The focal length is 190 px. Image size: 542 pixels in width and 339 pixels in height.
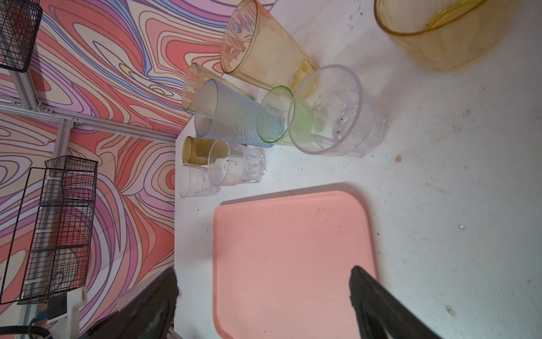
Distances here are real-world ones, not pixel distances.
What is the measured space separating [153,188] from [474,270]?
3.030ft

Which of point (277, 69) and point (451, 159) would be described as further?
point (277, 69)

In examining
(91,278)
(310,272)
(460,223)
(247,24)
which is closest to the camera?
(460,223)

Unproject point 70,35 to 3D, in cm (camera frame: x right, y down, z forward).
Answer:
(-47.0, -31.3, 47.1)

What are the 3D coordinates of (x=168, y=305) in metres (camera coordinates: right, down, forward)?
(-0.041, 0.057, 0.085)

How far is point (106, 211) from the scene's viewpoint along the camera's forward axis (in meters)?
0.70

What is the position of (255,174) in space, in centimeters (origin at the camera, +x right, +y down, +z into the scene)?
(-0.9, 1.0, 36.7)

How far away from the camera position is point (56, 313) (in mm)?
318

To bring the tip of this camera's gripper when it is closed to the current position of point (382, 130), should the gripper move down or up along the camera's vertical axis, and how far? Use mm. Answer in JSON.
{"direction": "up", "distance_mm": 92}

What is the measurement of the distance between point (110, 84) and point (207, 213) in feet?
1.67

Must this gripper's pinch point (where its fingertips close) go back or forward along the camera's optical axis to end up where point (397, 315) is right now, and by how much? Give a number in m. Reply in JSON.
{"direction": "back", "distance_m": 0.032}

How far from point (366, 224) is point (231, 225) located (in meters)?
0.30

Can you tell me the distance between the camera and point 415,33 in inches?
5.36

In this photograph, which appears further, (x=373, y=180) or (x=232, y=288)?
(x=232, y=288)

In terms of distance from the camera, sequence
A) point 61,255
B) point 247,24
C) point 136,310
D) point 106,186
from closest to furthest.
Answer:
point 136,310 < point 247,24 < point 61,255 < point 106,186

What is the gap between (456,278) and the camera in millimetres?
167

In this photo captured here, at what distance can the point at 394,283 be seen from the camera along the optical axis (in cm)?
20.1

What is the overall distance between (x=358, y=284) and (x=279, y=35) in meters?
0.25

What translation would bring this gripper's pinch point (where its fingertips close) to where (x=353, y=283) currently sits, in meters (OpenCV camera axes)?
(0.046, 0.001, -0.003)

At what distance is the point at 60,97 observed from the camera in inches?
25.09

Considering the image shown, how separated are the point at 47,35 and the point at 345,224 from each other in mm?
770

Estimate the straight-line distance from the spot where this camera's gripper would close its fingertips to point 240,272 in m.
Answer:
0.34

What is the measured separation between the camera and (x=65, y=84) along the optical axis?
1.954ft

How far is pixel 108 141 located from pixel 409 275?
3.208 feet

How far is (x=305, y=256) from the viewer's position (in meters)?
0.28

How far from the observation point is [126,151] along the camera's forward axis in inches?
31.36

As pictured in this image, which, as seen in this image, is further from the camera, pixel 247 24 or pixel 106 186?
pixel 106 186
